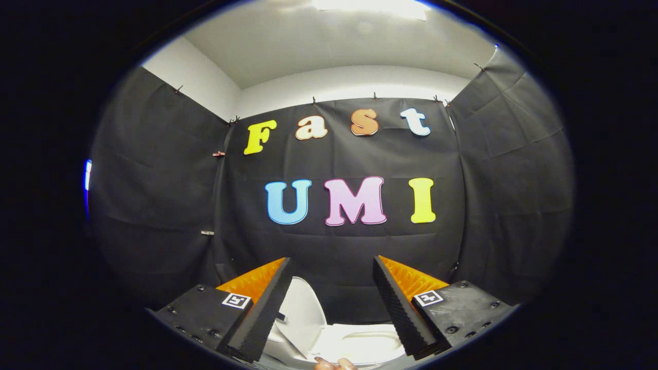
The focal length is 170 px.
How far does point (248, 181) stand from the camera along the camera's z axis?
1105mm

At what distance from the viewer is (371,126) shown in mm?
1116

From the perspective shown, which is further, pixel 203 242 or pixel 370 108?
pixel 370 108

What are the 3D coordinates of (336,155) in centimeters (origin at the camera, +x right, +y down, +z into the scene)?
(1.8, -27.6, 107.8)

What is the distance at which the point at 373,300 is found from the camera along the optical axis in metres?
0.797

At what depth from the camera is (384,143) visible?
1.057m

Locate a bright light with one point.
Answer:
(370, 7)

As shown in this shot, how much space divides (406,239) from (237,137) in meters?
1.595

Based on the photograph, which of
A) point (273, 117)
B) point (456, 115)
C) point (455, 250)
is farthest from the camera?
point (273, 117)

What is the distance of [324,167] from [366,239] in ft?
1.841

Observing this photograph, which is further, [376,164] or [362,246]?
[376,164]

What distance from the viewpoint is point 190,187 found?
0.862 metres

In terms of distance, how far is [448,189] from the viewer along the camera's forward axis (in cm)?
90.4

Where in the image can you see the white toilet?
(359, 344)

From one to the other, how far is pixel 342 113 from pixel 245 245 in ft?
4.348

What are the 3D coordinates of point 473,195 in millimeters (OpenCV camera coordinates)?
(899, 21, 811)

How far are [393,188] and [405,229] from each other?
28.7 cm

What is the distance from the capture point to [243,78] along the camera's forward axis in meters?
1.834

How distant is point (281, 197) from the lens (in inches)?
40.68
